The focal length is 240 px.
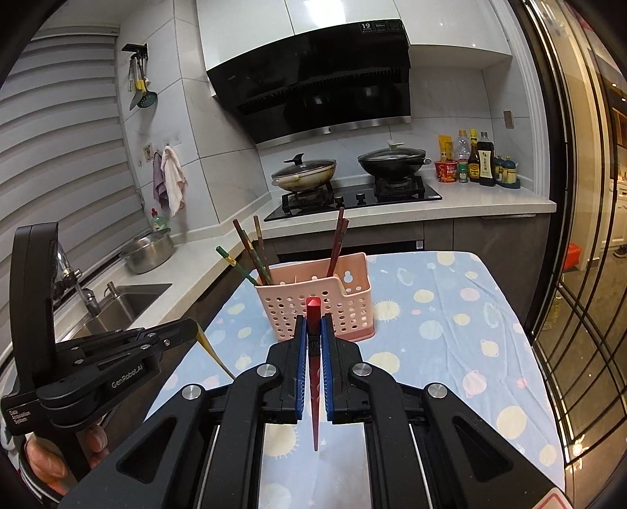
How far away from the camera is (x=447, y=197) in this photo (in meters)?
0.857

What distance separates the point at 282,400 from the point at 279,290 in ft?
1.022

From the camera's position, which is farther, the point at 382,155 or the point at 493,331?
the point at 382,155

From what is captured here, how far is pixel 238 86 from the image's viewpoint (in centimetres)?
86.7

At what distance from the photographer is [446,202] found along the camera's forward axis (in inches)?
31.86

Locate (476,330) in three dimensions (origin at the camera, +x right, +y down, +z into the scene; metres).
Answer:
(0.296, 0.123, 0.362)

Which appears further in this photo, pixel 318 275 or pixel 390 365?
pixel 318 275

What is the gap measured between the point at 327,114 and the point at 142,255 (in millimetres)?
1113

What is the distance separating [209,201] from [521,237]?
1.331 m

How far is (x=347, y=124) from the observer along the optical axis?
3.746 ft

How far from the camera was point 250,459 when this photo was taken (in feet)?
0.136

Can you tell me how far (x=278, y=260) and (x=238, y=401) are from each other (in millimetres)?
972

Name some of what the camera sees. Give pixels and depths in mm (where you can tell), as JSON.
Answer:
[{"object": "thin yellow chopstick", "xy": [211, 350]}, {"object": "sink", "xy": [121, 302], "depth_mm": 726}, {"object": "red chopstick", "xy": [312, 376]}]

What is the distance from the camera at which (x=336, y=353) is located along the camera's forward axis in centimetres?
8.9

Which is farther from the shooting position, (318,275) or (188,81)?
(188,81)

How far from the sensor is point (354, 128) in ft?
3.807

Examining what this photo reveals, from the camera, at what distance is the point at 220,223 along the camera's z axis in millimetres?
999

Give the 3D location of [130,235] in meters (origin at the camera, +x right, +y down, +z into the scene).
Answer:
(-0.920, -0.139, 0.953)
